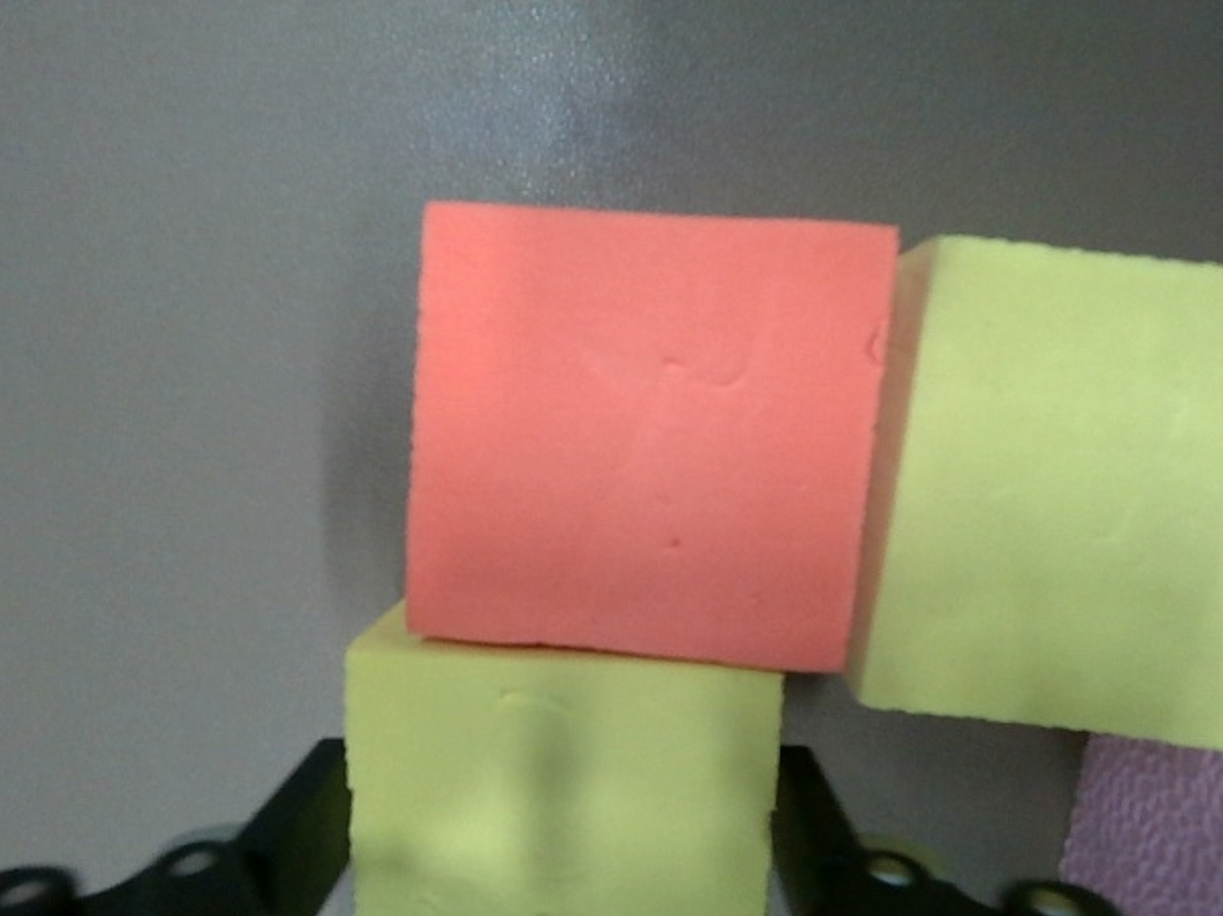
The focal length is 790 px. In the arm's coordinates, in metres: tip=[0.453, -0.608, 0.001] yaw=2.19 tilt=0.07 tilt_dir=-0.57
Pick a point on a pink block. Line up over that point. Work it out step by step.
Pink block: pixel (1169, 856)
Spot straight below the gripper: (566, 793)
Gap right in the picture: about 0.110 m
Gap up in the picture: about -0.001 m
Picture right, in the arm's axes = (cos(yaw), sin(yaw)) = (cos(2.19), sin(2.19)) = (-0.580, 0.814)
Picture up, in the arm's axes = (-sin(yaw), cos(yaw)) = (-0.814, -0.580)
Move = gap right * picture right + gap up * picture up = 0.110 * (-0.580, 0.814) + (-0.001) * (-0.814, -0.580) = (-0.063, 0.090) m
New position = tip + move = (0.453, -0.608) + (-0.063, 0.090) = (0.390, -0.518) m
Distance to move = sqrt((-0.063)^2 + 0.090^2) = 0.110 m
Lined up before moving (within 0.02 m)? 0.110 >= 0.02, so no
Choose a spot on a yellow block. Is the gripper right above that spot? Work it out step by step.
Yellow block: pixel (559, 815)
Spot straight below the gripper: (566, 793)
Gap right in the picture: about 0.006 m
Gap up in the picture: about 0.020 m (as if seen from straight overhead; perspective puts the point's pixel below the landing spot)
Picture right, in the arm's axes = (cos(yaw), sin(yaw)) = (cos(2.19), sin(2.19)) = (-0.580, 0.814)
Picture up, in the arm's axes = (-sin(yaw), cos(yaw)) = (-0.814, -0.580)
Move = gap right * picture right + gap up * picture up = 0.006 * (-0.580, 0.814) + 0.020 * (-0.814, -0.580) = (-0.020, -0.007) m
New position = tip + move = (0.453, -0.608) + (-0.020, -0.007) = (0.433, -0.615) m
Distance to move = sqrt((-0.020)^2 + (-0.007)^2) = 0.021 m
Lined up (within 0.02 m)? 0.021 >= 0.02, so no
